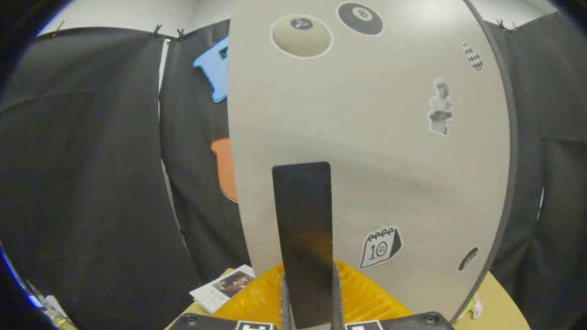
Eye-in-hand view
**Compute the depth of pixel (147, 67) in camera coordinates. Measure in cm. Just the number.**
80.8

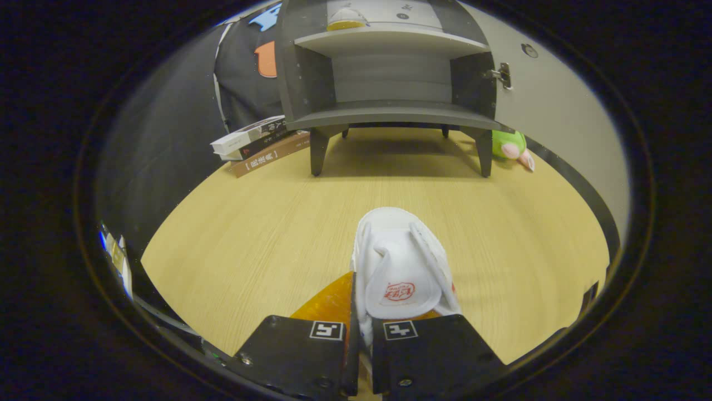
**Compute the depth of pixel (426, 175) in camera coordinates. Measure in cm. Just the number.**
33.0

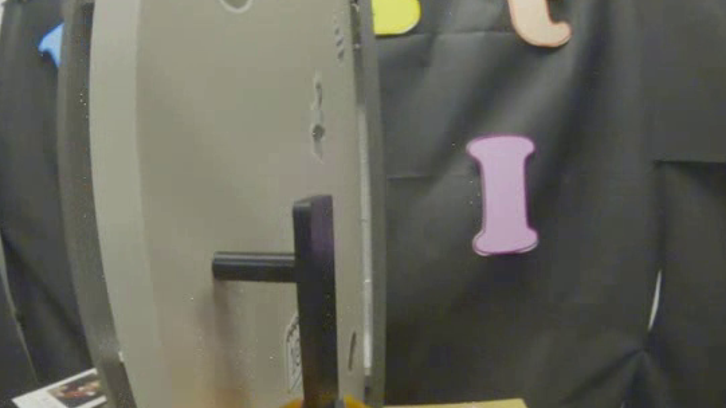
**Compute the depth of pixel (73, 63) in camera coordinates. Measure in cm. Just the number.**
45.5

